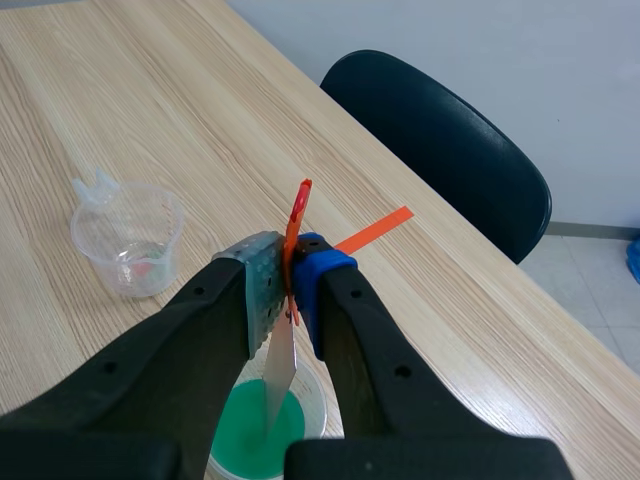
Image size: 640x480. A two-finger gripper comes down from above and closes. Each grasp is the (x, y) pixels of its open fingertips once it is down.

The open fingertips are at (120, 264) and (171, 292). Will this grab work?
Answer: No

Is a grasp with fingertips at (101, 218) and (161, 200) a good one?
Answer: No

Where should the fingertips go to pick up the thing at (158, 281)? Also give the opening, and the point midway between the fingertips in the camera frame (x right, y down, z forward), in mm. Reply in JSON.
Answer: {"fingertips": [[67, 240], [109, 236]], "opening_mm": 35, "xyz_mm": [-219, 0, 358]}

